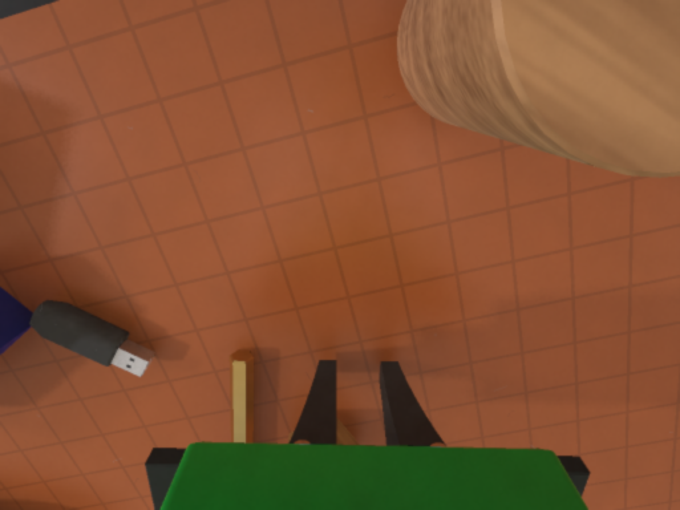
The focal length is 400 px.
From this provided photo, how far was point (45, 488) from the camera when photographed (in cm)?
18.6

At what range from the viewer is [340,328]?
0.499ft

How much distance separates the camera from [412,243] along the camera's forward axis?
139 mm

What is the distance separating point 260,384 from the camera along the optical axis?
6.40 inches

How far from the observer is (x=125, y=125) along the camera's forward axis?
0.125 meters

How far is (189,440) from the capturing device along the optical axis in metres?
0.174

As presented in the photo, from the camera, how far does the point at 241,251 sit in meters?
0.141

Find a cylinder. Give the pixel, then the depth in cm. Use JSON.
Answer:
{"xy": [553, 76], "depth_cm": 4.4}

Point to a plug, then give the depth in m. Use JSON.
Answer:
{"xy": [89, 336], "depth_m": 0.142}

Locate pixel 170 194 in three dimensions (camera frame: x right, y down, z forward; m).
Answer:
(-0.057, -0.020, 0.133)

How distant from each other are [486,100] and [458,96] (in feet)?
0.046

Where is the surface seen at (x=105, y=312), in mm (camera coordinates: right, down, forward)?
(-88, 22, 151)

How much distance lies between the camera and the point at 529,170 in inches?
5.08

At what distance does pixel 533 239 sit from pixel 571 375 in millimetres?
63
